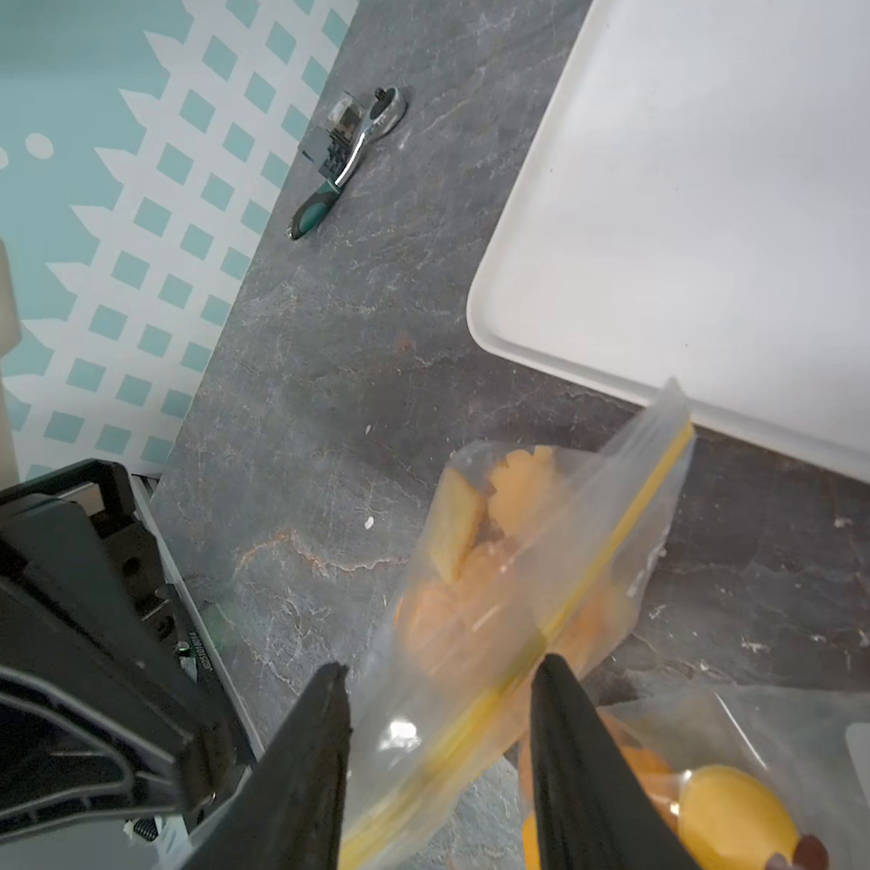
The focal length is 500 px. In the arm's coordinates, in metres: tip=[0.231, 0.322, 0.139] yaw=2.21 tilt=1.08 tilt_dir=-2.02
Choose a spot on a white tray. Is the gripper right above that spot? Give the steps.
White tray: pixel (823, 178)
Where the gripper would land: (665, 686)
Error right in the image: about 0.093 m
Error up in the image: about 0.167 m
Image right, in the arm's axes = (cos(yaw), sin(yaw)) = (cos(2.21), sin(2.21)) = (-0.597, 0.803)
Image up, in the arm's axes = (-sin(yaw), cos(yaw)) = (-0.803, -0.597)
Move = error right * image right + error up * image up = 0.093 * (-0.597, 0.803) + 0.167 * (-0.803, -0.597) = (-0.190, -0.025) m
Target = tip + move = (0.231, 0.322) + (-0.190, -0.025) = (0.041, 0.297) m
Length of the move = sqrt((-0.190)^2 + (-0.025)^2) = 0.192 m
Lined up (within 0.02 m)? 0.192 >= 0.02, so no
